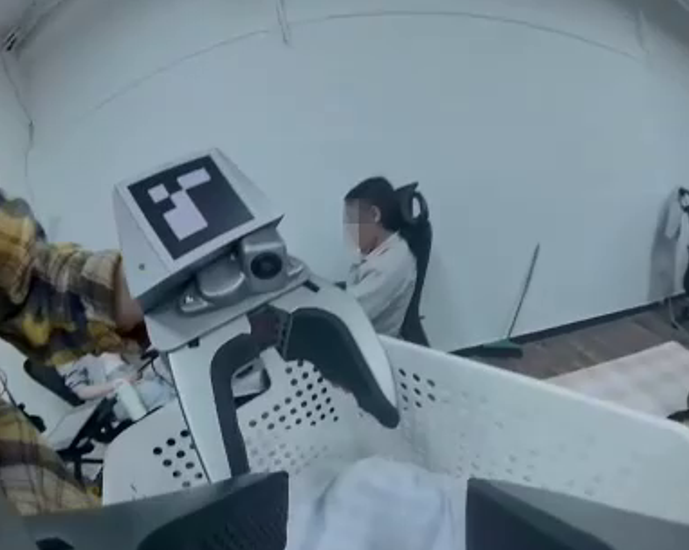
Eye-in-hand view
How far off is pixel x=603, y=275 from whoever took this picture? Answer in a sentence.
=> Measured from the camera, pixel x=603, y=275 is 1495 millimeters away.
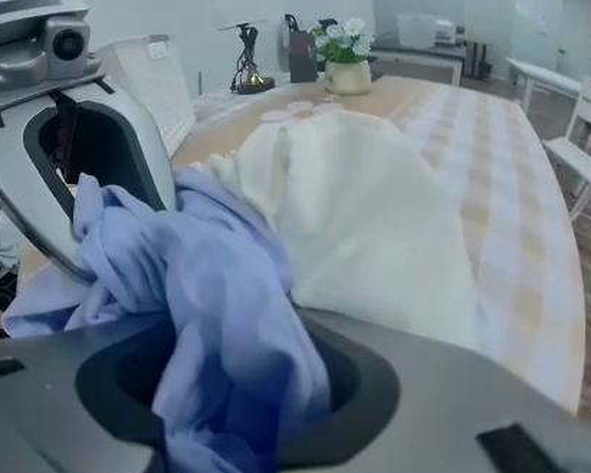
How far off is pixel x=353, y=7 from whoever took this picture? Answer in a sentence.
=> Measured from the camera, pixel x=353, y=7 is 2950 millimeters away.
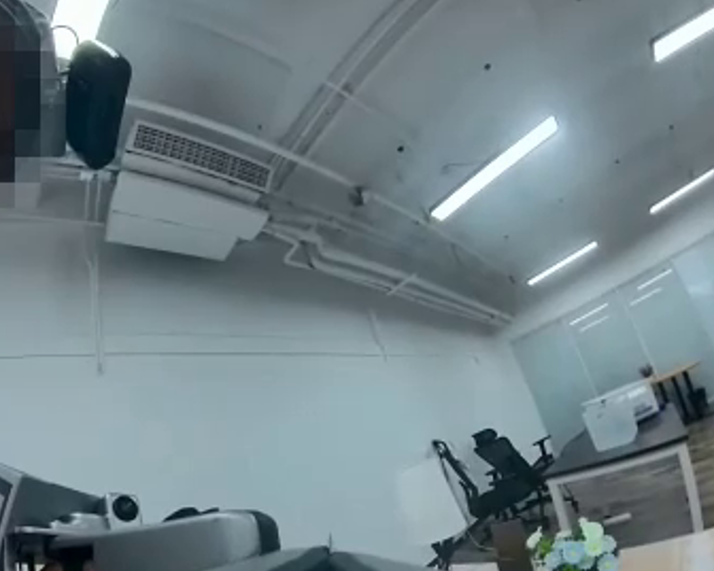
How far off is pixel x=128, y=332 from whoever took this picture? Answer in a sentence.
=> Measured from the camera, pixel x=128, y=332 is 1687 millimeters away.
